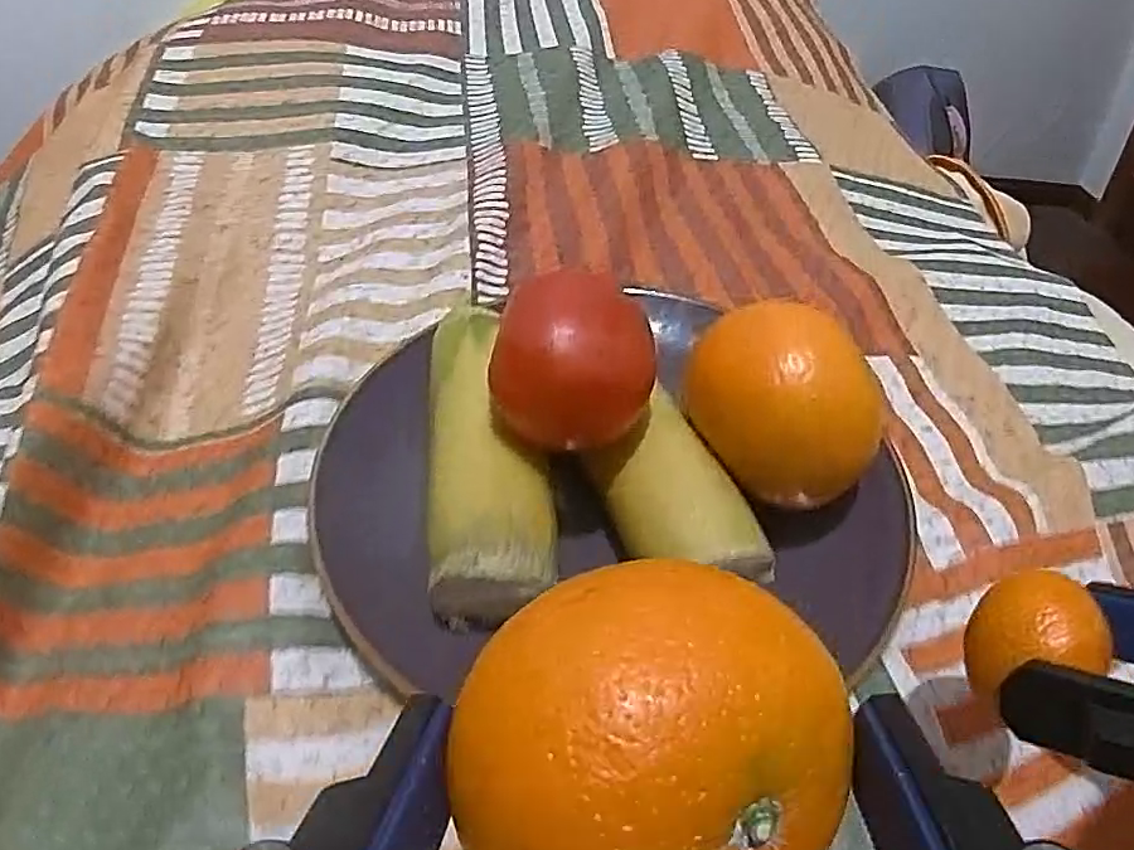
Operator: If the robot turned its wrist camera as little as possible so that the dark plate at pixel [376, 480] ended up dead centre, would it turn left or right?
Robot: left
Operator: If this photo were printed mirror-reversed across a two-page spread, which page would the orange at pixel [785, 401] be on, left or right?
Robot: left
